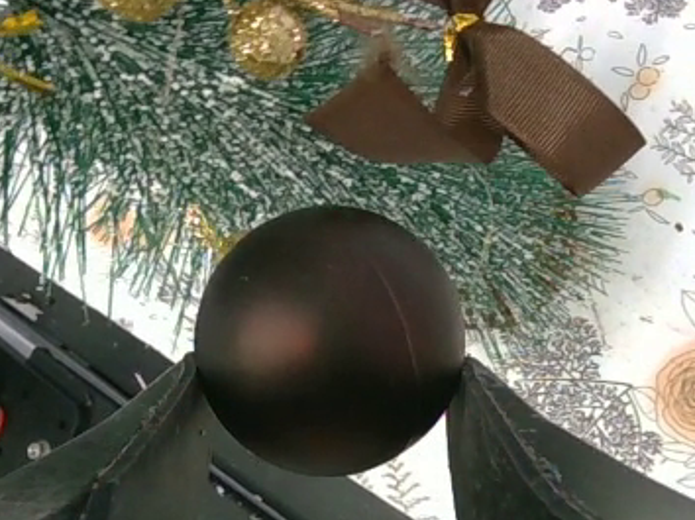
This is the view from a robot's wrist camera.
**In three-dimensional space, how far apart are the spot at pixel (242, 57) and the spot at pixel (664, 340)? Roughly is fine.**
Between the spot at pixel (242, 57) and the spot at pixel (664, 340), the distance is 25 centimetres.

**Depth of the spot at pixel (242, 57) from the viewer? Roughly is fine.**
The distance from the camera to the spot at pixel (242, 57) comes out to 14 centimetres.

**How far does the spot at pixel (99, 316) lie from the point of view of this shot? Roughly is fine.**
The z-distance from the camera to the spot at pixel (99, 316) is 48 centimetres.

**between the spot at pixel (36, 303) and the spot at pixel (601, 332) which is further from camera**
Between the spot at pixel (36, 303) and the spot at pixel (601, 332), the object deeper in the scene is the spot at pixel (36, 303).

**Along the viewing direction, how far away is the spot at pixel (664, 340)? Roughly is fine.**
The camera is separated from the spot at pixel (664, 340) by 32 centimetres.

